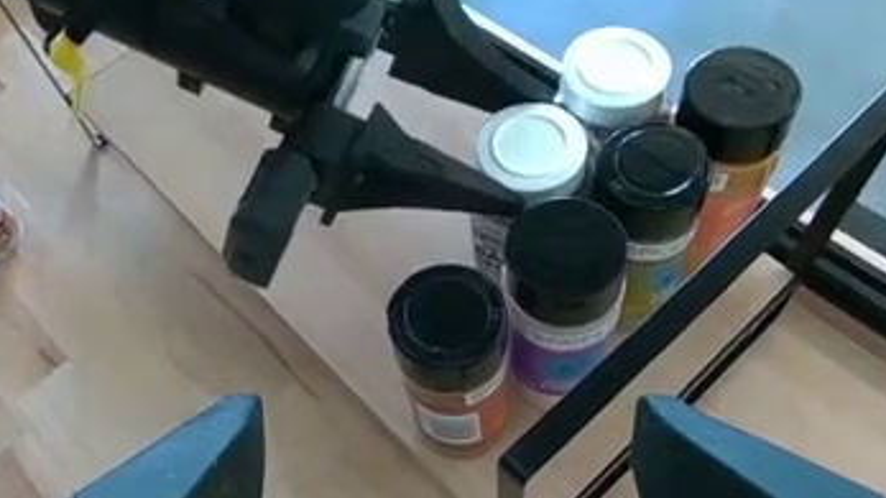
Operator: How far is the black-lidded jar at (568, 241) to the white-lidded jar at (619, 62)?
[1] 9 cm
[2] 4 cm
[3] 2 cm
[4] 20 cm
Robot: [1]
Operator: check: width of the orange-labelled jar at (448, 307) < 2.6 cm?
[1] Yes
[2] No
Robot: [2]
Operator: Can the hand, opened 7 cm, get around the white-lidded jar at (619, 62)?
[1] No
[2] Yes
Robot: [2]
